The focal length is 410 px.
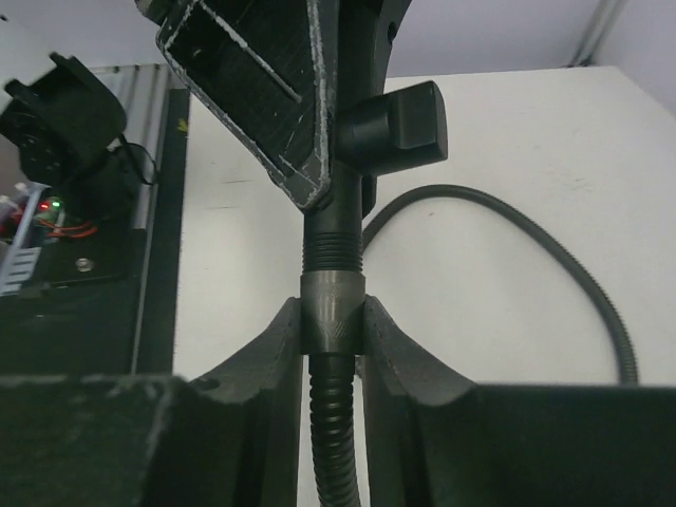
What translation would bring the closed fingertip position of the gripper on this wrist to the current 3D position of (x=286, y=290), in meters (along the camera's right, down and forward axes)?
(-0.049, 0.013, 0.246)

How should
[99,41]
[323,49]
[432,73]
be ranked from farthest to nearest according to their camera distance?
[432,73] → [99,41] → [323,49]

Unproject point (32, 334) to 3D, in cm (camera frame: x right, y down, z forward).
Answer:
(-26.1, 6.4, 34.7)

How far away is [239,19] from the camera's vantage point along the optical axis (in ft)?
0.481

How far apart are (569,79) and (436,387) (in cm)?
76.5

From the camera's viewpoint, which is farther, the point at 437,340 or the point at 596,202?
the point at 596,202

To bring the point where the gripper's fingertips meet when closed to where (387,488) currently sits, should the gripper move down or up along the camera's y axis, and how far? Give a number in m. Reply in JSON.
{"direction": "down", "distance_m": 0.026}

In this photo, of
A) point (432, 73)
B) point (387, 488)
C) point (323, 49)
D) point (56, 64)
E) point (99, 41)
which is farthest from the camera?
point (432, 73)

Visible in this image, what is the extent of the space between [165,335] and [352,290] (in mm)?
285

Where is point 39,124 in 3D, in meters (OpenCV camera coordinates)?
(-0.235, -0.106, 0.320)

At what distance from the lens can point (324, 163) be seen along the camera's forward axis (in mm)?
131

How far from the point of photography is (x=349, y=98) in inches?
5.76

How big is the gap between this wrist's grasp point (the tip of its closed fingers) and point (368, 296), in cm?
1.4

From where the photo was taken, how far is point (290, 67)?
13.6 cm

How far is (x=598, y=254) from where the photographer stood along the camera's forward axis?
437mm

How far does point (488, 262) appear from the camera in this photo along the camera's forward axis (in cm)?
42.5

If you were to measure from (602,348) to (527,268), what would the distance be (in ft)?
0.323

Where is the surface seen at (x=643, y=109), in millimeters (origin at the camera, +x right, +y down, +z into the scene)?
(462, -227, 618)

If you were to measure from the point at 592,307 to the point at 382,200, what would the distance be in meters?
0.240

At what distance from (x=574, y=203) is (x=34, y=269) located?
0.581 meters

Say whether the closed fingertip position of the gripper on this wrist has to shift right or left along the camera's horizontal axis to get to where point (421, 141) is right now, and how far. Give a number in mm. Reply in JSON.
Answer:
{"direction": "right", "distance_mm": 27}

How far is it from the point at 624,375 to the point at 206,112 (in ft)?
1.889

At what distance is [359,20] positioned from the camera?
0.159 metres

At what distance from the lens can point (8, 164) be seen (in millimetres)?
465

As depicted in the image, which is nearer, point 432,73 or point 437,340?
point 437,340

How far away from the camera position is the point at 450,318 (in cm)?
38.1

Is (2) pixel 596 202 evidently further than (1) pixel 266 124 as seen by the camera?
Yes
